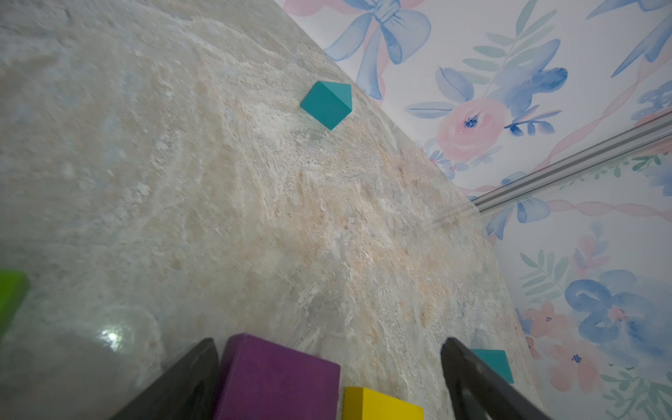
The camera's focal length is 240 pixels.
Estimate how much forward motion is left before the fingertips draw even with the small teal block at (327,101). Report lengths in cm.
17.3

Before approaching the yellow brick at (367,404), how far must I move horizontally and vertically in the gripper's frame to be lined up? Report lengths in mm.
20 to the right, 59 down

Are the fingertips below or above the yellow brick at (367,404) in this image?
above

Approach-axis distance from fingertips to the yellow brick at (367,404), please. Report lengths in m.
0.009

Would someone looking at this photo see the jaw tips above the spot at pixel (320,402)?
yes

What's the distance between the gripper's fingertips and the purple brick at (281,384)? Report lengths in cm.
3.2

